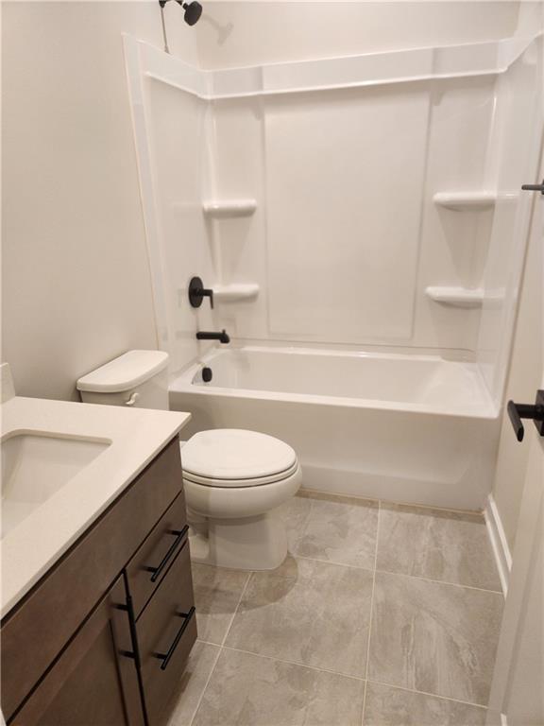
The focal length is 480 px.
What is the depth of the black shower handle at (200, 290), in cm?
261.3
